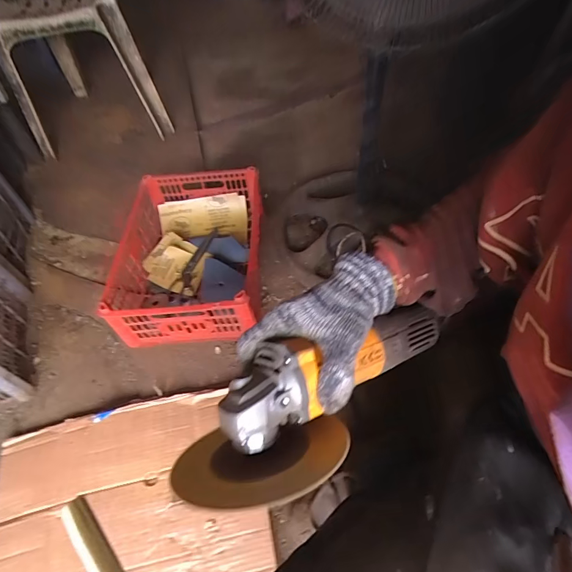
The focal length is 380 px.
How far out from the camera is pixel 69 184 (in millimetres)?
1027

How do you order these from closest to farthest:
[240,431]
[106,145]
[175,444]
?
[240,431] < [175,444] < [106,145]

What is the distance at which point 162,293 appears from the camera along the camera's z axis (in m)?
0.92

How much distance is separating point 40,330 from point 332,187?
86.5 centimetres

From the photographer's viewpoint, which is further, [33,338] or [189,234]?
[189,234]

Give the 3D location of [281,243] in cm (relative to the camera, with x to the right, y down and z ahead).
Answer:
(-1.3, -11.9, 106.1)

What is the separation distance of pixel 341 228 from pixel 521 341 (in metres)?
0.63

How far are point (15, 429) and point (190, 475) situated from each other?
0.65m

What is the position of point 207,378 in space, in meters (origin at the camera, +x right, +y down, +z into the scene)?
(-0.165, 0.194, 0.797)

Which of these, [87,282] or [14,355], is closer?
[14,355]

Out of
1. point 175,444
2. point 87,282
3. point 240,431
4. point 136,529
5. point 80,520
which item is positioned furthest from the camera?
point 87,282

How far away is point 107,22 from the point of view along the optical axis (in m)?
1.01

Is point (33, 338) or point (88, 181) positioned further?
point (88, 181)

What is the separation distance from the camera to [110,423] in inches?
28.84

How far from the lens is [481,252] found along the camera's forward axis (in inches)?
14.14

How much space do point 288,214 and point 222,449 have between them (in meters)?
0.82

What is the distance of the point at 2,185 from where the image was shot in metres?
0.96

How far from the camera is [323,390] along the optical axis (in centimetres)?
31.8

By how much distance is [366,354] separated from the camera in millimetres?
366

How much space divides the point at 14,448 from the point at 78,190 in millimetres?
653

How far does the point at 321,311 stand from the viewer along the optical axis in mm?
347

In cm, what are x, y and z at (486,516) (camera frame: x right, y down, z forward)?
(18.2, 20.9, 34.5)

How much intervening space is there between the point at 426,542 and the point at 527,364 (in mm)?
193
